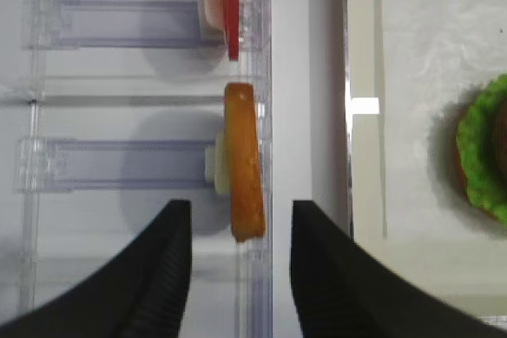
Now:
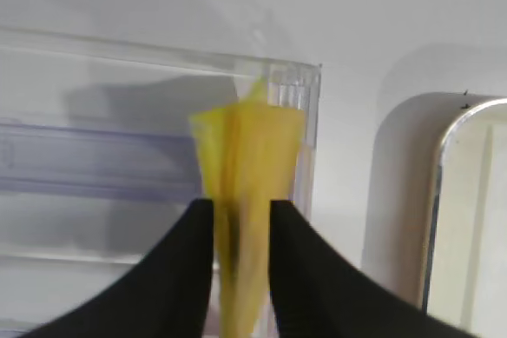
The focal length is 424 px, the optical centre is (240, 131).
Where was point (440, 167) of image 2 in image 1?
out of view
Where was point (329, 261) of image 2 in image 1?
on the gripper
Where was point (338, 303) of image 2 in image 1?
on the gripper
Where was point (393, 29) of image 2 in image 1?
out of view
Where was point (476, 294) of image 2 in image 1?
out of view
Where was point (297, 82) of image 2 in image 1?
out of view
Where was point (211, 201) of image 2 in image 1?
on the gripper
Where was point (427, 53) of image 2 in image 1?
out of view
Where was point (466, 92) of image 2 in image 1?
out of view
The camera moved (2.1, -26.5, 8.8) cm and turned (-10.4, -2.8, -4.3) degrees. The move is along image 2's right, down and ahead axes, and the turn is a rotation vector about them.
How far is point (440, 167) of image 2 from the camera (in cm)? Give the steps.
In image 1: out of view, so can't triangulate
Depth ≈ 19.0 cm
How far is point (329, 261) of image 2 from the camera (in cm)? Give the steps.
In image 1: it moves with the camera, so can't triangulate
Depth ≈ 8.4 cm
